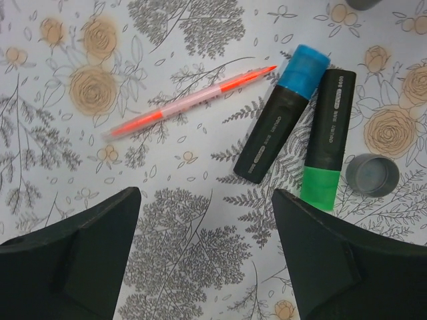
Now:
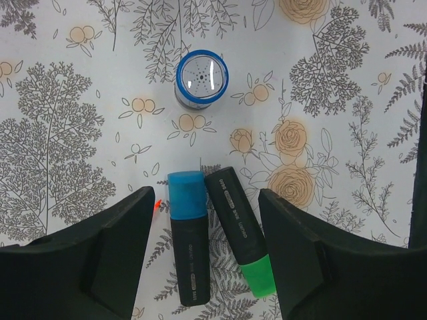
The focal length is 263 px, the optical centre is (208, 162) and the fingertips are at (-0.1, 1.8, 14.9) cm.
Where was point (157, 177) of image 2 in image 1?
[283, 47]
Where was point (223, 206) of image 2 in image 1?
[329, 101]
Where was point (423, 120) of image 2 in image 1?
out of view
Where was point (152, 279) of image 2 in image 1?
[220, 137]
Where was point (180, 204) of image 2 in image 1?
[296, 73]
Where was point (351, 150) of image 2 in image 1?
out of view
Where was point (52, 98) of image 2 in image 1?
out of view
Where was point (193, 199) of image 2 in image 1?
[311, 75]
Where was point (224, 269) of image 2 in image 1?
[285, 168]
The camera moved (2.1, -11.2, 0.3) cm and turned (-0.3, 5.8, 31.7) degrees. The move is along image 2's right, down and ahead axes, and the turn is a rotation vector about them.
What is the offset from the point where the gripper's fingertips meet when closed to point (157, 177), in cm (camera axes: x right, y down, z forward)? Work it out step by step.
Same point in image 1: (283, 47)
Lens distortion: small
With the camera's turn undone = (283, 47) rotated by (0.3, -5.8, -31.7) degrees = (186, 32)
Disparity in y = 32 - 177 = -145 px
Pixels from centre = 32 - 162 = -130 px
Depth = (focal length · move down - pixels from centre · move ahead) / disparity = (263 · (-11.2) - (-130) · 0.3) / (-145) = (-2945.6 - (-39)) / (-145) = -2906.6 / (-145) = 20.0 cm
Right of the camera = (x - centre x) · depth / focal length = (157 - 208) · 20.0 / 263 = -3.9 cm
Down from the camera = (y - centre y) · depth / focal length = (177 - 162) · 20.0 / 263 = 1.1 cm
From the fingertips = (right, down, depth) - fingertips = (-3.9, 1.1, 20.0) - (-0.1, 1.8, 14.9) = (-3.8, -0.7, 5.1) cm
Would closing now pinch that exact spot? no
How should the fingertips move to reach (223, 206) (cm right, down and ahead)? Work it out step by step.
Same point in image 1: (329, 101)
Lens distortion: small
With the camera's turn undone = (329, 101) rotated by (0.3, -5.8, -31.7) degrees = (251, 56)
Disparity in y = 56 - 206 = -150 px
Pixels from centre = 56 - 162 = -106 px
Depth = (focal length · move down - pixels from centre · move ahead) / disparity = (263 · (-11.2) - (-106) · 0.3) / (-150) = (-2945.6 - (-31.8)) / (-150) = -2913.8 / (-150) = 19.4 cm
Right of the camera = (x - centre x) · depth / focal length = (223 - 208) · 19.4 / 263 = 1.1 cm
Down from the camera = (y - centre y) · depth / focal length = (206 - 162) · 19.4 / 263 = 3.2 cm
From the fingertips = (right, down, depth) - fingertips = (1.1, 3.2, 19.4) - (-0.1, 1.8, 14.9) = (1.2, 1.4, 4.5) cm
Would closing now pinch that exact spot? no
